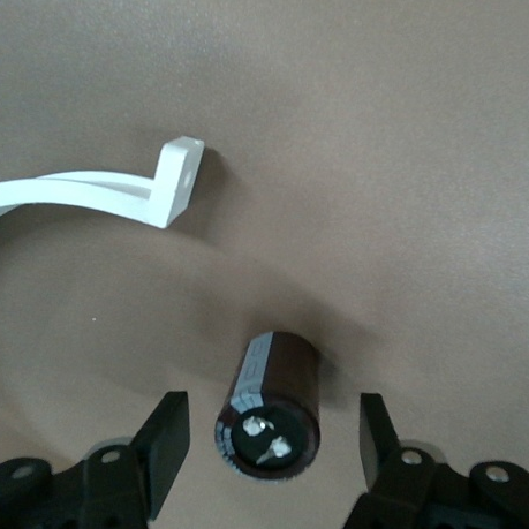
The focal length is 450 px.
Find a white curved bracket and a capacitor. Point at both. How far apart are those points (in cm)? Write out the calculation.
White curved bracket: at (155, 201), depth ≈ 12.6 cm
Capacitor: at (267, 429), depth ≈ 12.0 cm
Offset across the image ≈ 7.0 cm
Depth offset = 12.6 - 12.0 = 0.6 cm
Straight-line distance = √(offset across the image² + depth offset²) = √(7.0² + 0.6²) = 7.0 cm
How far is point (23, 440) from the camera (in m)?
0.173
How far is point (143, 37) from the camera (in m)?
0.141
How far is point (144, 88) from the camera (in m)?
0.144
